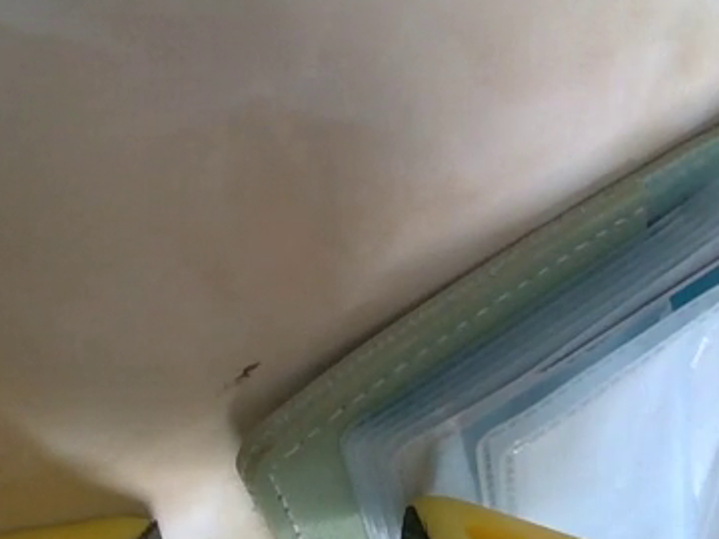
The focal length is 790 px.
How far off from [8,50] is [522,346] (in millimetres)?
67

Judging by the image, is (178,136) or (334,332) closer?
(178,136)

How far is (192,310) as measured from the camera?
2.91 inches

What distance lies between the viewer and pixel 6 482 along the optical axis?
0.073 metres

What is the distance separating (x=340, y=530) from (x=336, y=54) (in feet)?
0.202

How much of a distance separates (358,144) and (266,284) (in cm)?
1.6

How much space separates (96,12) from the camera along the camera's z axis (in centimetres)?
5.4

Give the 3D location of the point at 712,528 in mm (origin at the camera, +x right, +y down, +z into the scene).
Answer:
(68, 50, 163)

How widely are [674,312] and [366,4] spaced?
60mm

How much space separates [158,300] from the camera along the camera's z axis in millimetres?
71

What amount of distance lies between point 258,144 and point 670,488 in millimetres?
101

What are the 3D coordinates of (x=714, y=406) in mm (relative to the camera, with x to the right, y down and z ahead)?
(54, 21, 127)

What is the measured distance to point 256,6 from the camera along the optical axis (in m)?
0.061

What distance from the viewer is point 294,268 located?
0.078m

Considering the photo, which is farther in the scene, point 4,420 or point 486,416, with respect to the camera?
point 486,416

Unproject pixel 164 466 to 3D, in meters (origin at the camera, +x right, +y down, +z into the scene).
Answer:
(-0.021, 0.021, 0.084)

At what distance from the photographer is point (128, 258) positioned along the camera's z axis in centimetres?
6.7

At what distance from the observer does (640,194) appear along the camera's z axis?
0.099 m

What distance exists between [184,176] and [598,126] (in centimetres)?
5.0

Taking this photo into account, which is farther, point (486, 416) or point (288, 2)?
point (486, 416)

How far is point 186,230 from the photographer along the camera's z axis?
69mm
